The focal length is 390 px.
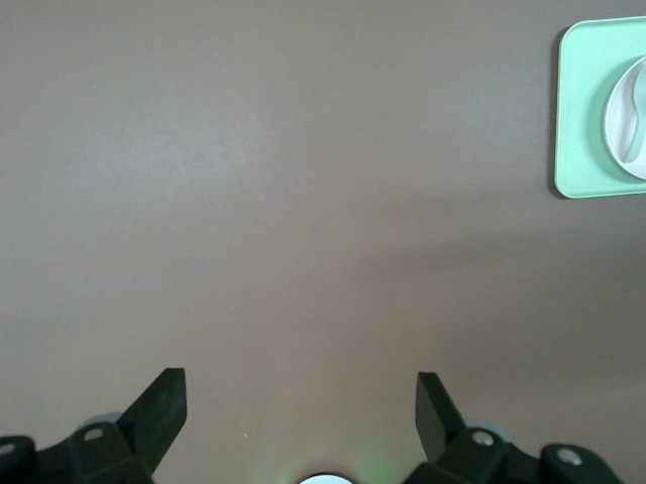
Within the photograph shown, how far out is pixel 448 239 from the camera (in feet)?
2.13

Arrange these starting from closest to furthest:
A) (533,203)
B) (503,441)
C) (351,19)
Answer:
(503,441) → (351,19) → (533,203)

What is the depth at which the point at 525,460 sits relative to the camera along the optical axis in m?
0.10

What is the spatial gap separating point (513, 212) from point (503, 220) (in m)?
0.02

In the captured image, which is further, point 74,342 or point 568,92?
point 74,342

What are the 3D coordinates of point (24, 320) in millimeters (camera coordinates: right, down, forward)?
(-515, 126, 662)

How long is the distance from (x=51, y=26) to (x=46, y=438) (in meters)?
0.69

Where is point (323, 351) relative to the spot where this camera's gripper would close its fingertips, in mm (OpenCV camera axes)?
(6, 121, 516)

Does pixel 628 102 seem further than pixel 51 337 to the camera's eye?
No

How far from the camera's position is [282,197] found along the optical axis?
2.074 ft

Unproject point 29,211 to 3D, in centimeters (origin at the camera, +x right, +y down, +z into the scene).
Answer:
(-48.2, -5.7, 63.0)

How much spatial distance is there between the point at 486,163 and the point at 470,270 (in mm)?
177

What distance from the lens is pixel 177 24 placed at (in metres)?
0.58

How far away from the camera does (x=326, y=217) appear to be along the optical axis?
2.096ft

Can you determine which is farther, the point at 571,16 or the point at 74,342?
the point at 74,342

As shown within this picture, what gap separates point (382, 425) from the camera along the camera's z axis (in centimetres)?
70.8

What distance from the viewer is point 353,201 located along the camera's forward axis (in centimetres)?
63.5

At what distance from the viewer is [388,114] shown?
612 mm

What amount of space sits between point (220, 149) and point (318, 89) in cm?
18.0

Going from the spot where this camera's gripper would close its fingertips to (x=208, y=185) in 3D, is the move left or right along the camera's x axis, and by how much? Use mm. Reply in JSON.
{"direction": "left", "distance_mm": 179}

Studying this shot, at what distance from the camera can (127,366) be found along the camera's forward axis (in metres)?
0.68

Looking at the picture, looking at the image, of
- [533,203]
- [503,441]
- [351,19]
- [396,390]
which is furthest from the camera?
[396,390]

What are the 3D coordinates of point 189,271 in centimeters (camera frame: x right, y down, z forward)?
(-22.8, 4.2, 65.2)

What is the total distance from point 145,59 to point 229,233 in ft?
0.96

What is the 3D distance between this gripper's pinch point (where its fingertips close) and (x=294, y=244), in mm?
488

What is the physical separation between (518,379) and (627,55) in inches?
21.89

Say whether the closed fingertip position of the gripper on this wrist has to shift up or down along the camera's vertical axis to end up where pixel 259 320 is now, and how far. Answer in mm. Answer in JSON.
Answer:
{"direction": "down", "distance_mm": 64}
